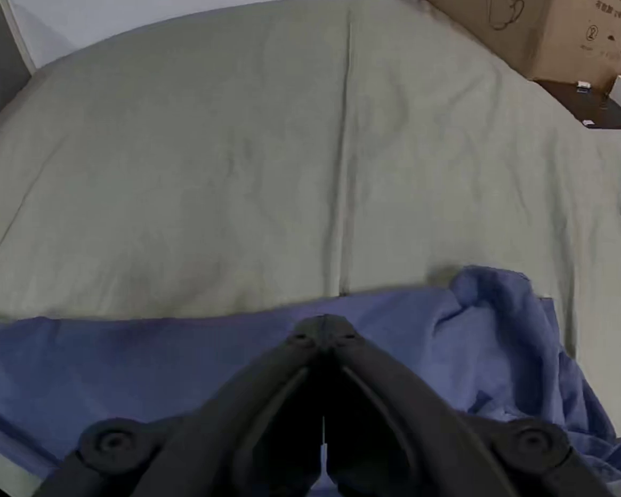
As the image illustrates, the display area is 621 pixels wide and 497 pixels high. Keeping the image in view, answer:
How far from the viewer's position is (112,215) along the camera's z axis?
308 millimetres

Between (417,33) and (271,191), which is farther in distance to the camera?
(417,33)

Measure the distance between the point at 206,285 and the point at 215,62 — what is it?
455mm

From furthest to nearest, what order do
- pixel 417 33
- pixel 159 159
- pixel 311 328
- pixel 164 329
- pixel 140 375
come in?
pixel 417 33
pixel 159 159
pixel 164 329
pixel 140 375
pixel 311 328

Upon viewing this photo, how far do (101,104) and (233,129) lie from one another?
336 millimetres

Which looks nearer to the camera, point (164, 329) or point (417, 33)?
point (164, 329)

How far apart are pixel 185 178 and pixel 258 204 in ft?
0.338

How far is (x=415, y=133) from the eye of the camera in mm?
350

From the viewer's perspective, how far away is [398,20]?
0.584 meters

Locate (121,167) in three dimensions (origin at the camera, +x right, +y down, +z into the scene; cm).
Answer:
(-25.8, -9.9, 34.9)

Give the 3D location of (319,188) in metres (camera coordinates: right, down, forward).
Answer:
(0.009, -0.062, 0.311)

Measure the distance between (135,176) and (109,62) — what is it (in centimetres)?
54.2

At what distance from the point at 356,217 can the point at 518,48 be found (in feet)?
1.846

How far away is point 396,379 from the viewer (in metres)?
0.073

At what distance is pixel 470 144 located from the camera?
33.8cm

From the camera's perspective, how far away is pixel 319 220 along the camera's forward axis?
292mm

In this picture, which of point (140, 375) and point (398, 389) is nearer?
point (398, 389)

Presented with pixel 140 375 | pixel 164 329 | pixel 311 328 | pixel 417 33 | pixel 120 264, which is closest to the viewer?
pixel 311 328

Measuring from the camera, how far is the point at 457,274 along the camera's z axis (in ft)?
0.781

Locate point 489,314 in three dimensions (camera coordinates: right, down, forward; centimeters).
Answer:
(14.4, 5.9, 21.8)

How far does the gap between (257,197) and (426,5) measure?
885 millimetres

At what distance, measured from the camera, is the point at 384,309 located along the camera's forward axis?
0.768 ft

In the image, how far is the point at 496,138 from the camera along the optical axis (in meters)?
0.343
